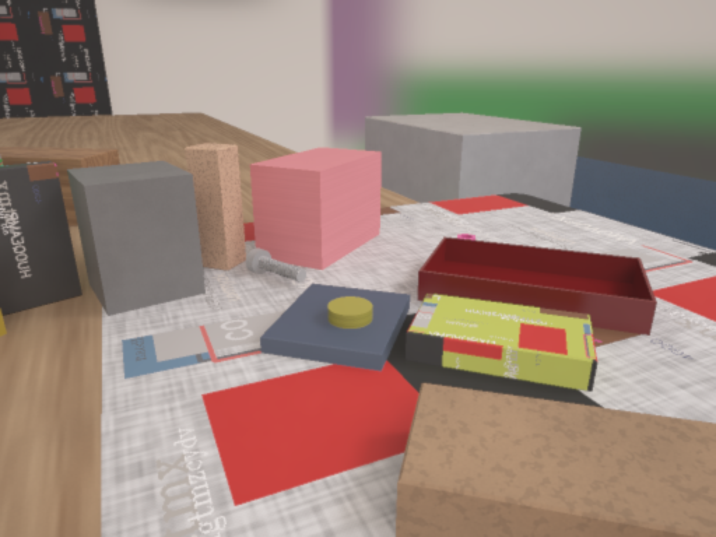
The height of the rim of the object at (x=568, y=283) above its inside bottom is 16 mm.
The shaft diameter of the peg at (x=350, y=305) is 21 mm.
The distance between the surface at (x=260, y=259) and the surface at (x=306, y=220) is 37 mm.
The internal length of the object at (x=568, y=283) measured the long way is 111 mm.
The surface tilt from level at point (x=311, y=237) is 90 deg.
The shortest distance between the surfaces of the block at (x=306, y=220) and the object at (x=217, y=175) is 8 mm.
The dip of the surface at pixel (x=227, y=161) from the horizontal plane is 90 deg.
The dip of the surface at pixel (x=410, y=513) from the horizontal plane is 90 deg.
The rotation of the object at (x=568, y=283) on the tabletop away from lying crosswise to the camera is 21 deg.
